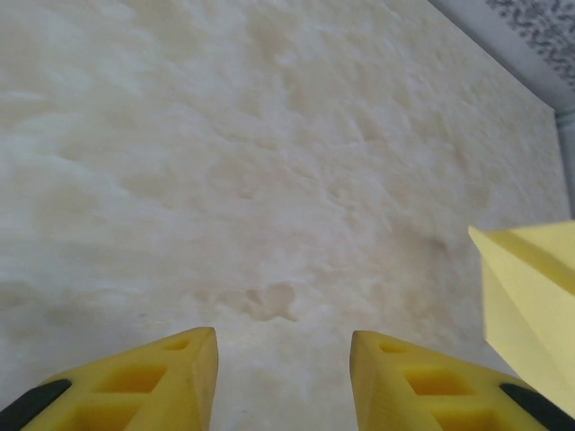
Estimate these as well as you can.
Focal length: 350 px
What's the z-distance of the table at x=225, y=180 from the camera? Answer in a sentence.
The table at x=225, y=180 appears at a camera distance of 0.247 m.
Could you estimate how far the point at x=409, y=159 is from the camera? Answer in a sentence.
The estimated depth of the point at x=409, y=159 from the camera is 0.373 m.
Which lies at a shorter distance from the camera: the point at x=381, y=37 or the point at x=247, y=271? Answer in a sentence.
Comparing how far the point at x=381, y=37 and the point at x=247, y=271 are from the camera, the nearer is the point at x=247, y=271.
